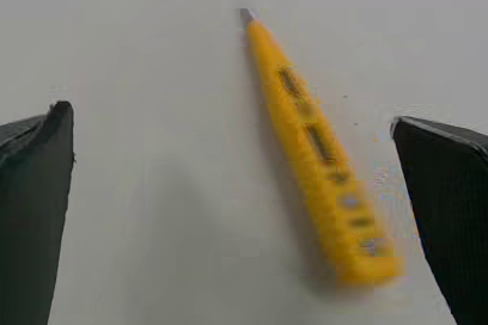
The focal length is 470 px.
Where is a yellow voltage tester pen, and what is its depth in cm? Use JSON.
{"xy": [358, 250], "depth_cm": 12.7}
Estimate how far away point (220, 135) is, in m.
0.17
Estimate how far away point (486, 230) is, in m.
0.07
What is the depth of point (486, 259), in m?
0.07
